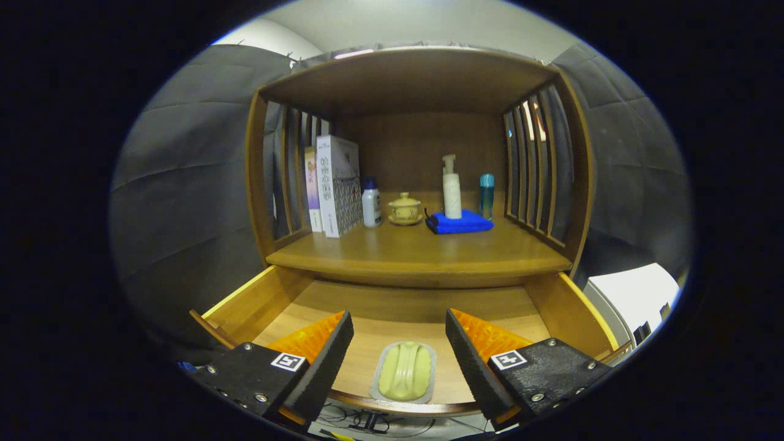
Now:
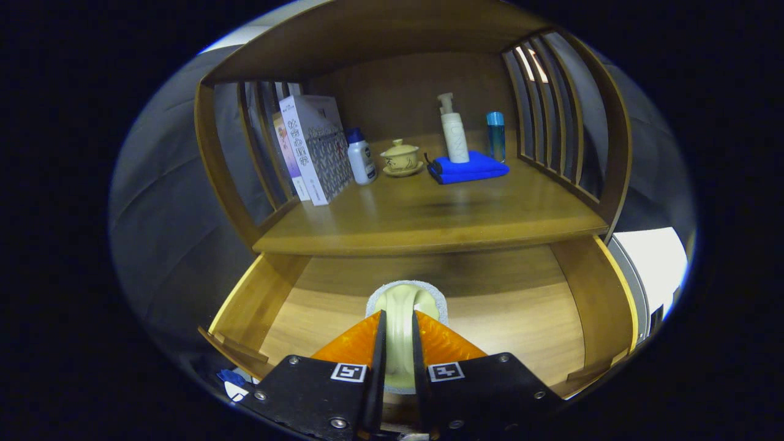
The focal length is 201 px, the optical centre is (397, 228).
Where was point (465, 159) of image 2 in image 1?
[458, 216]
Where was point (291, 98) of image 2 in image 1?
[328, 137]
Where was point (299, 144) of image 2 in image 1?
[327, 181]
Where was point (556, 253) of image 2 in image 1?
[529, 292]
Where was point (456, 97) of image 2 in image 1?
[458, 158]
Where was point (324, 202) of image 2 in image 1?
[336, 235]
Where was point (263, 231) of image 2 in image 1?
[277, 247]
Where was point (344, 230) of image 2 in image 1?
[354, 257]
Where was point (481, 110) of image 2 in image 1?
[476, 172]
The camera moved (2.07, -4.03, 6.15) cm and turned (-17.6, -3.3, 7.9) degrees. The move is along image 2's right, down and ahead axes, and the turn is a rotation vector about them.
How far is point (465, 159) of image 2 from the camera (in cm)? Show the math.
Same point in image 1: (458, 216)
Lens distortion: too large to triangulate
Depth by eye ≈ 38.1 cm
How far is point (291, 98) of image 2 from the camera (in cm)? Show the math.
Same point in image 1: (328, 137)
Lens distortion: too large to triangulate
Depth by eye ≈ 22.7 cm
